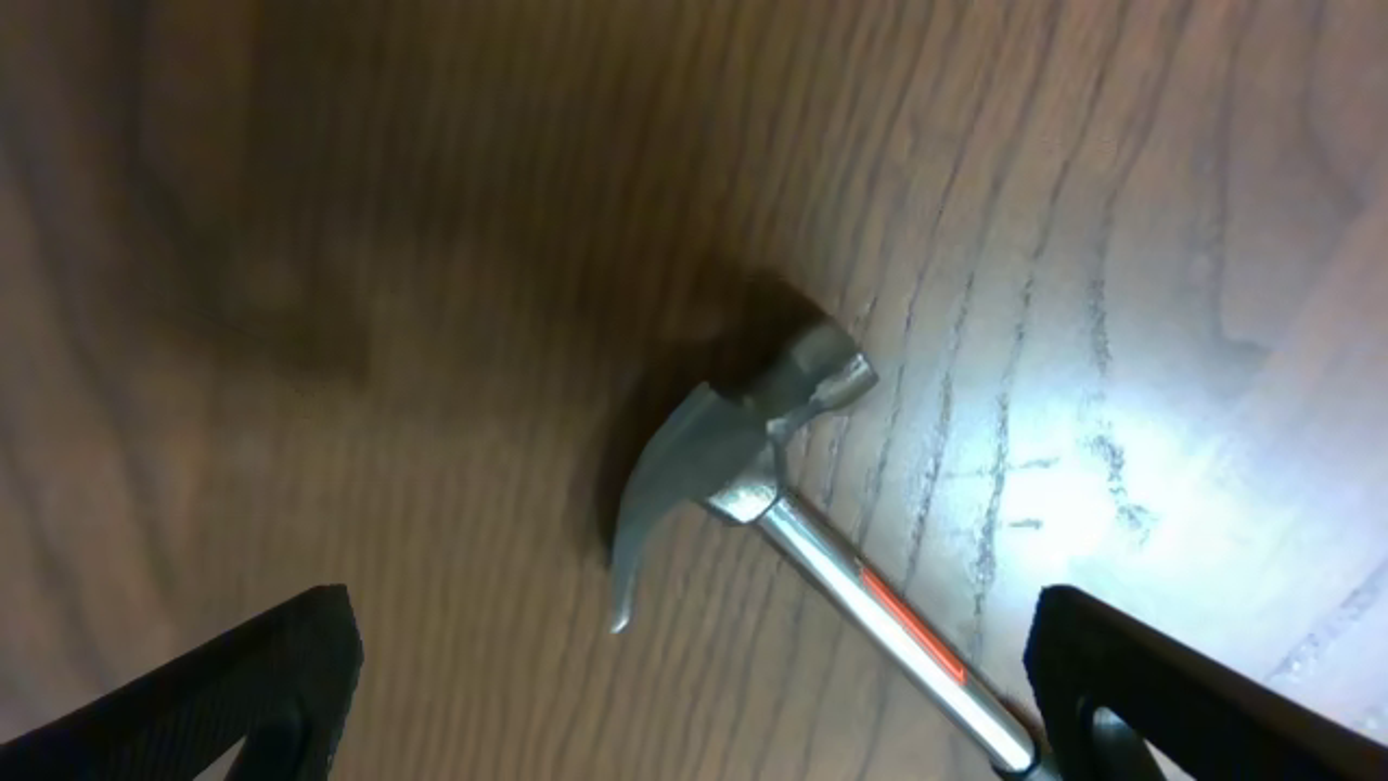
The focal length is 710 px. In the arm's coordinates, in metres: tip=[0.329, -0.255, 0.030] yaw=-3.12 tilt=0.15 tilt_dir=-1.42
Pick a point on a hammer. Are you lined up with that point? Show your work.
Hammer: pixel (710, 463)
Where the gripper would land: (692, 506)
Offset right in the image ~ 0.003 m
Offset up in the image ~ 0.015 m
Image right, in the arm's axes = (cos(yaw), sin(yaw)) = (cos(-3.12), sin(-3.12)) = (-1.000, -0.022)
Image up, in the arm's axes = (-sin(yaw), cos(yaw)) = (0.022, -1.000)
Move = offset right * image right + offset up * image up = 0.003 * (-1.000, -0.022) + 0.015 * (0.022, -1.000) = (-0.003, -0.015) m
Target = tip + move = (0.329, -0.255) + (-0.003, -0.015) = (0.326, -0.270) m
Length of the move = sqrt((-0.003)**2 + (-0.015)**2) = 0.015 m
Lined up (within 0.02 m)? 0.015 < 0.02, so yes
